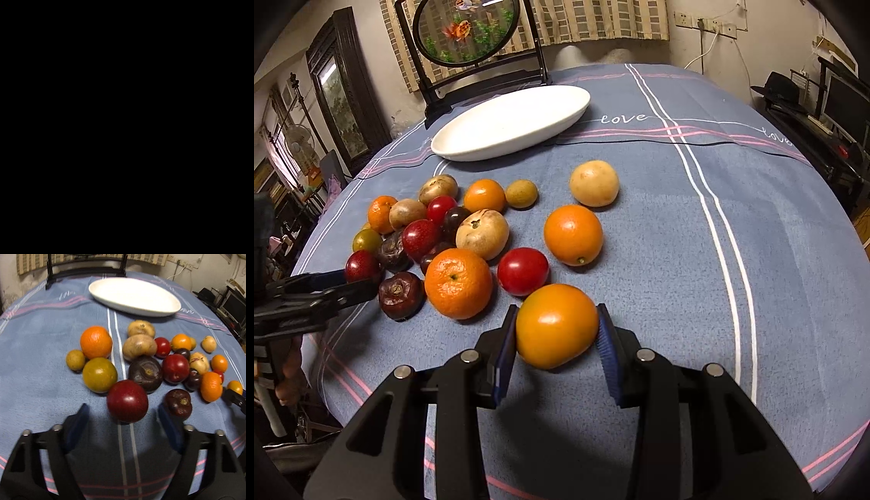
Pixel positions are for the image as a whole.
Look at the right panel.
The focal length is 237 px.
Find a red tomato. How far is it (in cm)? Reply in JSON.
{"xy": [523, 269], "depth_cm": 13.5}
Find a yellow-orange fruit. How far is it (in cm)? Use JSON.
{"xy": [556, 327], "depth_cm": 9.5}
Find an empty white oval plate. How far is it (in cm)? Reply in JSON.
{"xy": [511, 119], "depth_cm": 35.3}
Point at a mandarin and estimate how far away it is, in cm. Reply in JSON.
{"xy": [457, 282], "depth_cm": 12.6}
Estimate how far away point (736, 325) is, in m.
0.10
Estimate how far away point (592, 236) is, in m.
0.14
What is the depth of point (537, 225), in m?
0.19
